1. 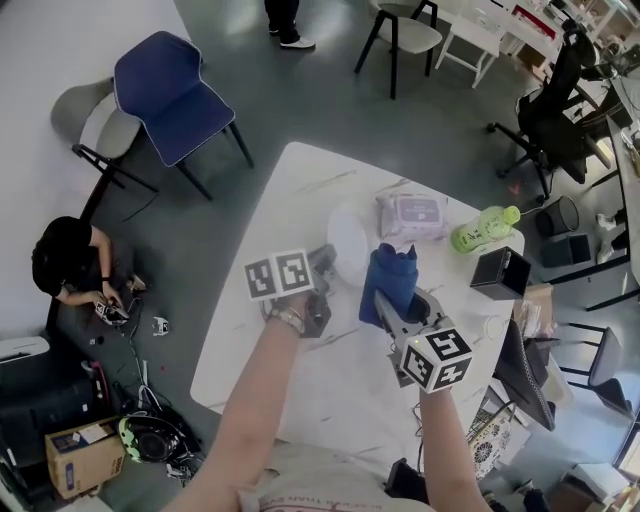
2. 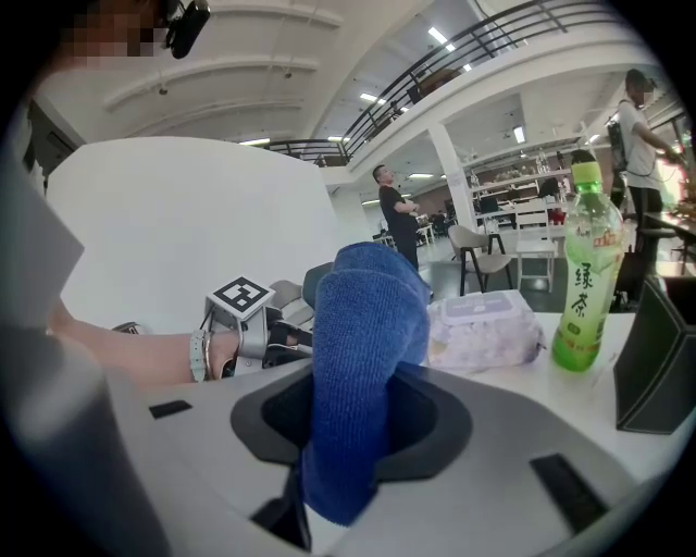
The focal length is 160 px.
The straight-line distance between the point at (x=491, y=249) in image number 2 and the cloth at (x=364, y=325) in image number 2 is 184 cm.
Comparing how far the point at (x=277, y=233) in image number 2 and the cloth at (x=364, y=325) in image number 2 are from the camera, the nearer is the cloth at (x=364, y=325) in image number 2.
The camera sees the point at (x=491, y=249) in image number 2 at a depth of 130 cm.
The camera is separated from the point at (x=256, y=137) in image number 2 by 430 cm.
